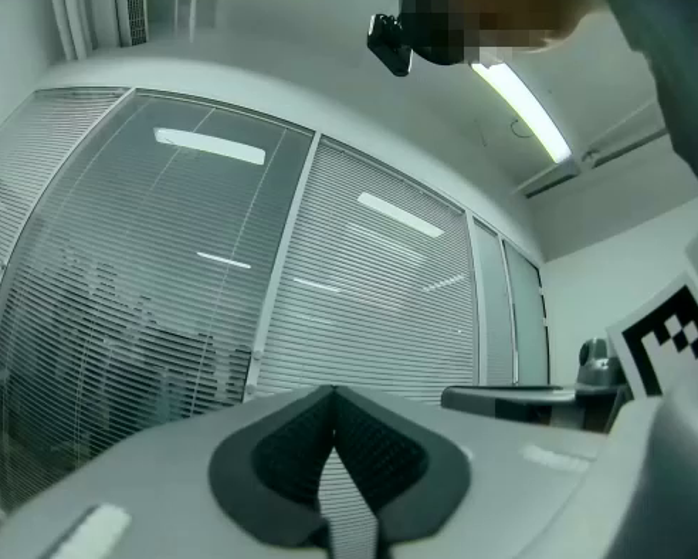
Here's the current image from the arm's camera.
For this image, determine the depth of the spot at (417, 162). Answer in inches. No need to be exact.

44 inches

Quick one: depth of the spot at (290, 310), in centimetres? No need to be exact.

63 centimetres

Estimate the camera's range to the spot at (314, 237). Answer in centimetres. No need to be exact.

73 centimetres

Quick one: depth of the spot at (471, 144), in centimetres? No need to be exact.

161 centimetres

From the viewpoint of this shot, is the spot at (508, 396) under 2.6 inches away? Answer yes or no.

no

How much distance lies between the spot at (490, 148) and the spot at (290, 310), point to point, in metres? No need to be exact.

2.23 metres

